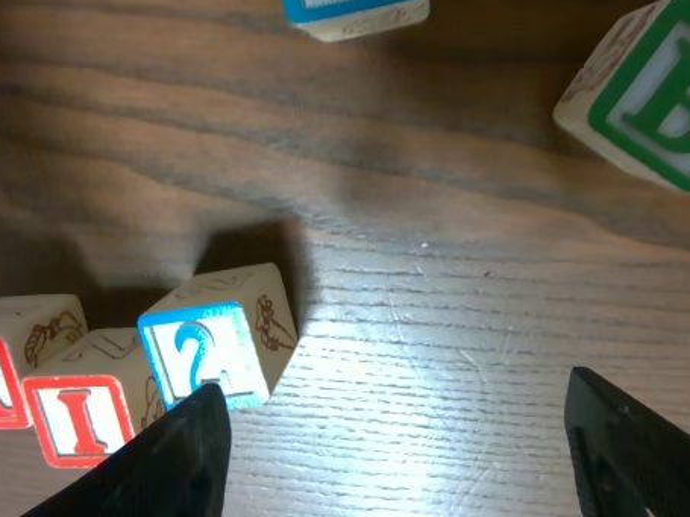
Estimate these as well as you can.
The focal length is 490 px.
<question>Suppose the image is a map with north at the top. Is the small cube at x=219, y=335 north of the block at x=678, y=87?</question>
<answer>no</answer>
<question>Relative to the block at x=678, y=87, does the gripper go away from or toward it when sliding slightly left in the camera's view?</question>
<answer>away from</answer>
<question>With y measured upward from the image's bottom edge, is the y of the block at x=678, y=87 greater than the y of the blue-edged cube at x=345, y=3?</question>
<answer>no</answer>
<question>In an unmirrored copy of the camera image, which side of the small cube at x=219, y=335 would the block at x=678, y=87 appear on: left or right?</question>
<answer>right</answer>
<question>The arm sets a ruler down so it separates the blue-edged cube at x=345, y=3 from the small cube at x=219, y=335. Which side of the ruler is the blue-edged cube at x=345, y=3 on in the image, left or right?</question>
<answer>right</answer>
